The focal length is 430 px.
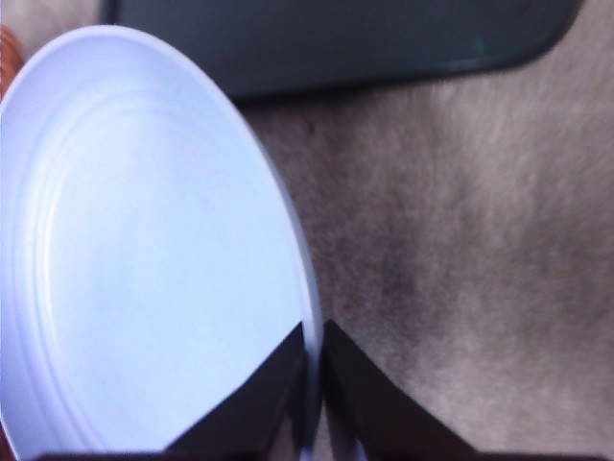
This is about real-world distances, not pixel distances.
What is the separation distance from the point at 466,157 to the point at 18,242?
0.679 ft

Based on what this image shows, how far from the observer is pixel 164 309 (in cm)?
17.2

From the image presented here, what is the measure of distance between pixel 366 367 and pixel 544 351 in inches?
3.22

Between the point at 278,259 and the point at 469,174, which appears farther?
the point at 469,174

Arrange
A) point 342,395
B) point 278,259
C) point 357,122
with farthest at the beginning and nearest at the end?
1. point 357,122
2. point 278,259
3. point 342,395

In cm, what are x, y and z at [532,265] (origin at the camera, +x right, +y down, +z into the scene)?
(7.4, 1.2, 14.8)

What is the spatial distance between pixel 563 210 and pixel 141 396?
17.6cm

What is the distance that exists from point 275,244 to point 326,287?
62 mm

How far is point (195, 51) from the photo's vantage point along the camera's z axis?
0.238 metres

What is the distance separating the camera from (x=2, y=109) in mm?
174

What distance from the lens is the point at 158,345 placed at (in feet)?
0.573

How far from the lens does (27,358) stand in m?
0.207

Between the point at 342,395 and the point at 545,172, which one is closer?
the point at 342,395

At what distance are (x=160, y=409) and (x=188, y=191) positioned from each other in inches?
3.51

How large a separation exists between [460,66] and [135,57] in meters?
0.113

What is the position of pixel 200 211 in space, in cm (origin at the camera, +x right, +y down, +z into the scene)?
(-4.0, -0.6, 15.2)

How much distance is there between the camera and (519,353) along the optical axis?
0.147 m

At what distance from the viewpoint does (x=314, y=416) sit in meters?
0.101

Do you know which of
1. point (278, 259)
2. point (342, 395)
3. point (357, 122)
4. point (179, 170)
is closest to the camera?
point (342, 395)

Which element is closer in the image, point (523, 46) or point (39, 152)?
point (523, 46)

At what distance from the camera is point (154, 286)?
0.174 meters

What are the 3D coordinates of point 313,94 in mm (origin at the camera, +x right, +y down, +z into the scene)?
(-1, -61, 196)

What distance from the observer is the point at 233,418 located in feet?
0.243
